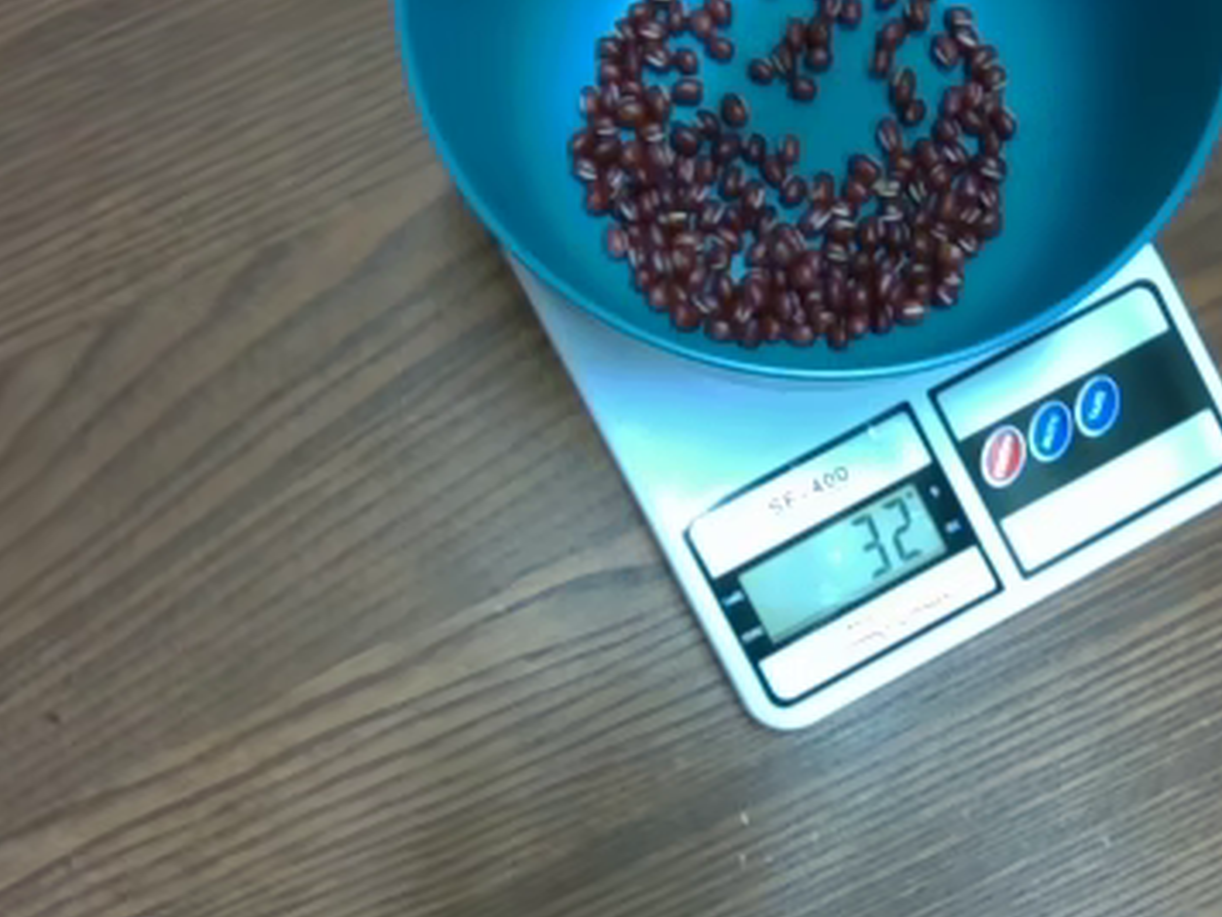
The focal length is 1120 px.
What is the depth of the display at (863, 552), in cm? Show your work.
Real span ≈ 5.2 cm
Endpoints: (757, 610), (932, 516)
Span in the image = √((932 - 757)² + (610 - 516)²) = 199 px
Distance from the camera = focal length × real span / span in the image = 1120 × 5.2 / 199 = 29.3 cm
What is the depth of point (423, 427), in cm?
31.1
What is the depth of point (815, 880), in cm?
30.0
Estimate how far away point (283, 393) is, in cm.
31.1
